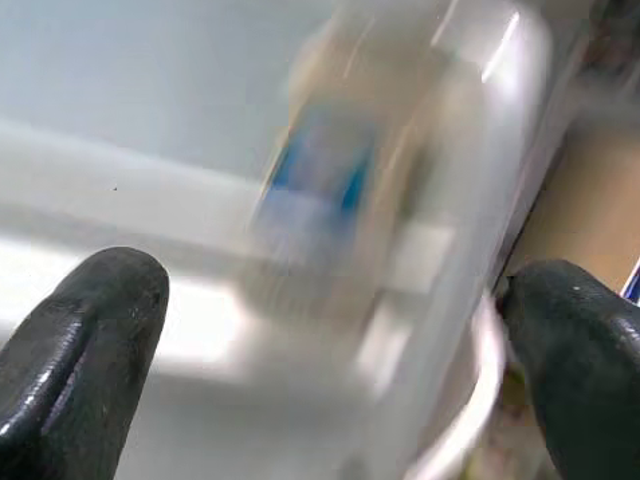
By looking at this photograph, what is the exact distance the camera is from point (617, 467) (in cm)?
7.1

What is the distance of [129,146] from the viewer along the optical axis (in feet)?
0.67

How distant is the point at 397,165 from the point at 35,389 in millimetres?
138

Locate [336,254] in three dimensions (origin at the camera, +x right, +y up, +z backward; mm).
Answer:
(5, -5, -183)

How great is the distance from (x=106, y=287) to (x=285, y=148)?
110 millimetres

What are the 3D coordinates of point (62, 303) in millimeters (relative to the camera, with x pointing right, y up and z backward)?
(-34, -9, -70)

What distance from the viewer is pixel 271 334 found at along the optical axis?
188 mm

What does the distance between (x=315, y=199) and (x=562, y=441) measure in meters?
0.11

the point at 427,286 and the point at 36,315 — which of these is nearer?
the point at 36,315

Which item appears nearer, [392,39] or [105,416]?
[105,416]

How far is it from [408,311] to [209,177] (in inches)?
3.56

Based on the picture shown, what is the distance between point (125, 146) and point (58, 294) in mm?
142

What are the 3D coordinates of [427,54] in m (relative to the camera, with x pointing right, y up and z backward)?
(0.033, 0.057, -0.170)

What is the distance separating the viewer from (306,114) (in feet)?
0.57

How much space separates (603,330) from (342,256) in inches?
4.43

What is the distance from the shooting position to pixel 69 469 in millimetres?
61

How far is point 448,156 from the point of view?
0.18m

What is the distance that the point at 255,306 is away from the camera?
0.610 ft

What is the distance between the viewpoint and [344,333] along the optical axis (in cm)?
19.1

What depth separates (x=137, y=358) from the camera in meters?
0.08

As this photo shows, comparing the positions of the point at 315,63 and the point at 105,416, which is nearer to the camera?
the point at 105,416
